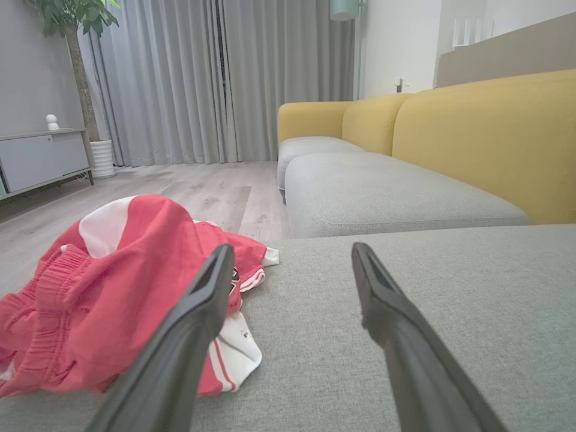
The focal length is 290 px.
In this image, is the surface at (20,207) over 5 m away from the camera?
Nope.
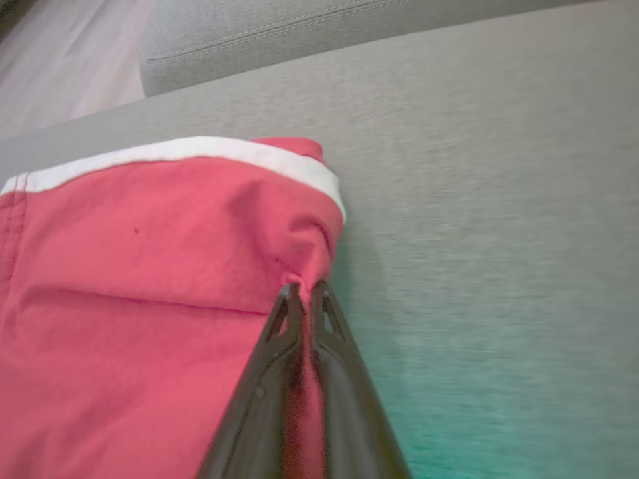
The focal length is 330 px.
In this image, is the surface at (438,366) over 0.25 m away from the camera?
Nope.
